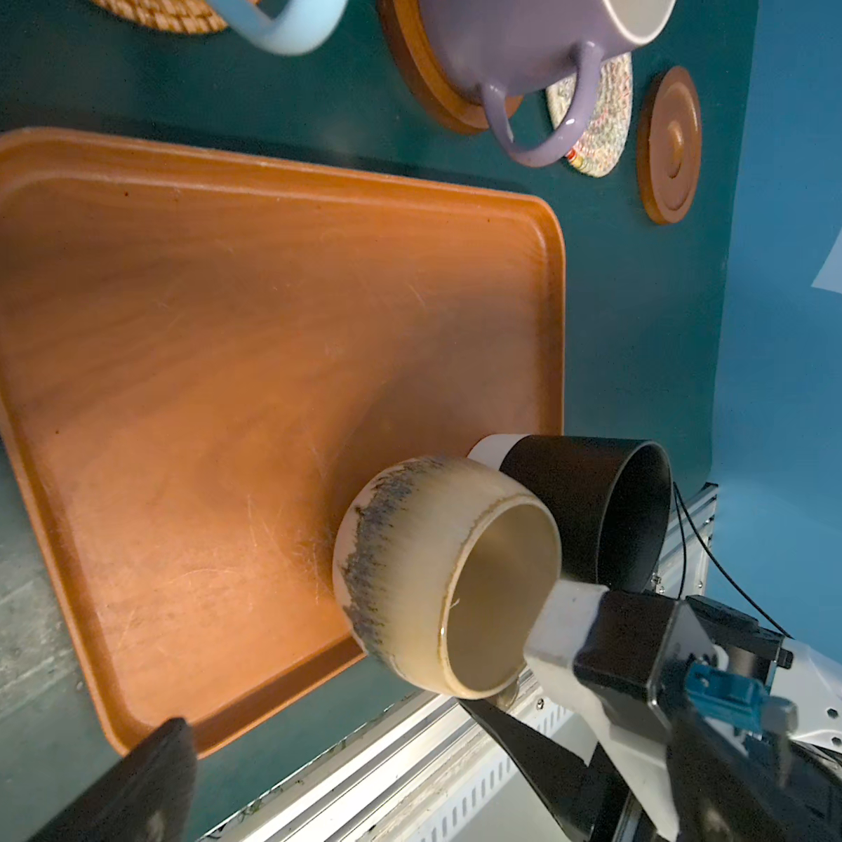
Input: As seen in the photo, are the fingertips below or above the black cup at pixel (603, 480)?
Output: below
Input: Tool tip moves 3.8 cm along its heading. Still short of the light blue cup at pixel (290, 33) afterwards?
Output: yep
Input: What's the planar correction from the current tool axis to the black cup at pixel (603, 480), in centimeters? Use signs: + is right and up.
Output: (8.8, -2.4)
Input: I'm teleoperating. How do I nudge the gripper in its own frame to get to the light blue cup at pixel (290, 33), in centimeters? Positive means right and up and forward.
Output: (-3.2, 12.4, 8.7)
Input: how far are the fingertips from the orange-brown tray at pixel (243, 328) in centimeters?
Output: 16.1
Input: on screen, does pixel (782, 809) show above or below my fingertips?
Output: below
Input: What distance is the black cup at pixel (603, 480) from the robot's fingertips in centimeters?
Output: 16.7
